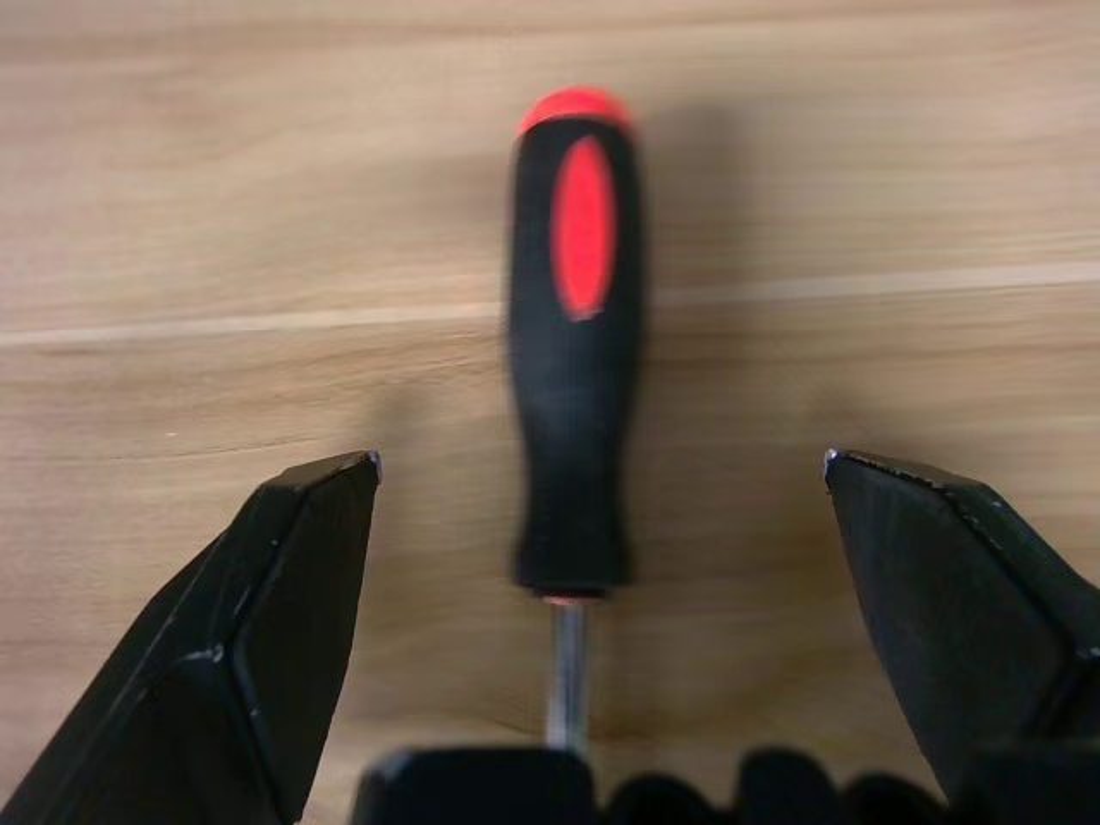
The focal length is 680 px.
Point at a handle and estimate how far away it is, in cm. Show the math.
Position in the image: (574, 301)
Edge pixels: (566, 597), (583, 90)
Size in the image = sqrt((583 - 566)^2 + (597 - 90)^2) = 507 px
True size: about 8.6 cm
Depth = focal length * true size / size in the image = 680 * 8.6 / 507 = 11.5 cm
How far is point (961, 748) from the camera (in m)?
0.072
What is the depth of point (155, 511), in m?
0.125
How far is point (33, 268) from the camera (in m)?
0.142
